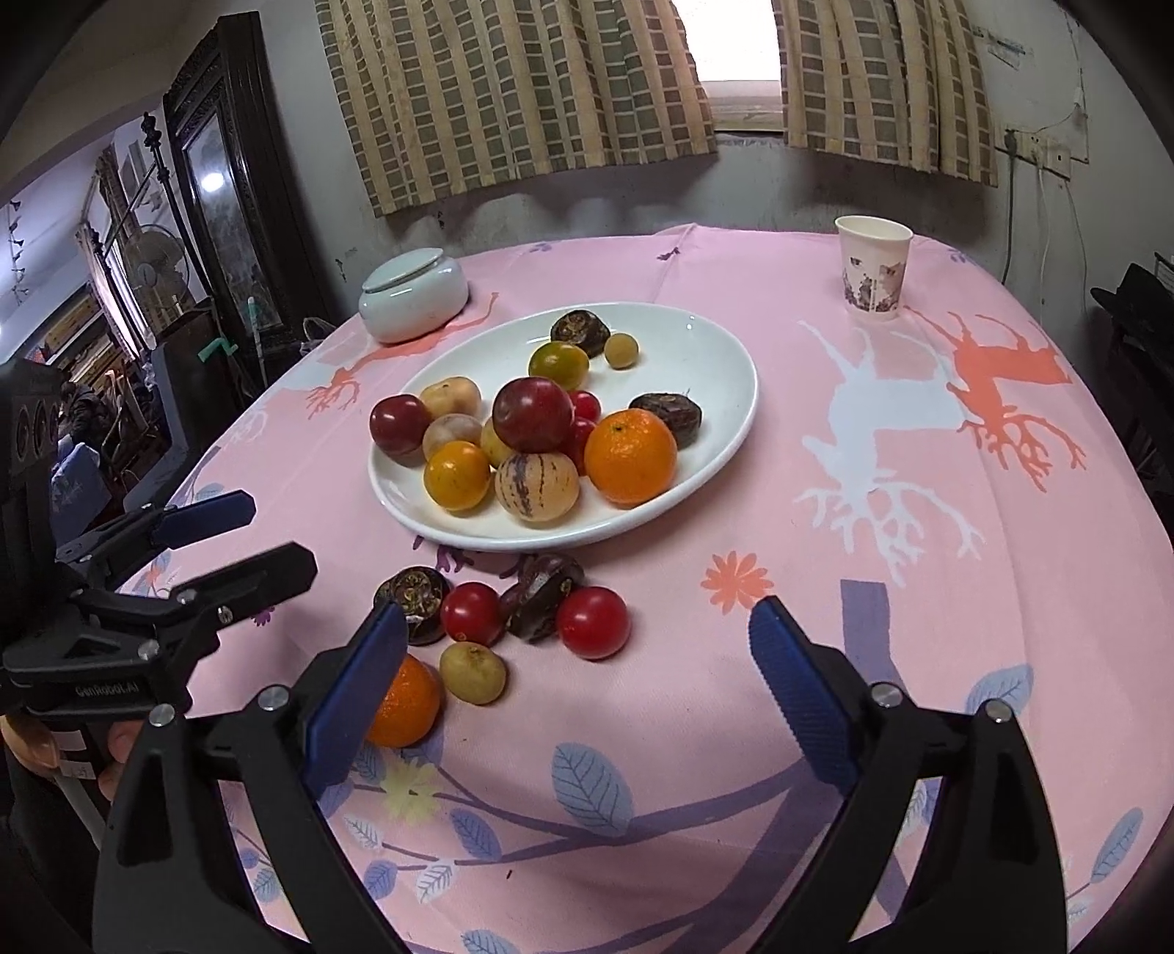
1. Which way should the pink cloth at <935, 494> slide to get farther from the centre of the photo, right or left?
right
2. From the camera's perspective, is 'to the left of the red cherry tomato at <593, 624>' a wrong description of where the paper cup is?
yes
3. Counting pixel columns from the left edge, does the paper cup come after the middle column?
yes
4. Would the paper cup lead if the white jar and the paper cup got reeled in toward the camera together?
yes
5. A robot computes the horizontal offset from the white jar to the red cherry tomato at <593, 624> in image pixels, with x increasing rightward. Is that offset negative or positive?
positive
6. Suppose the image is mirrored top-to-bottom; is the white jar then positioned higher in it than the red cherry tomato at <593, 624>?
no
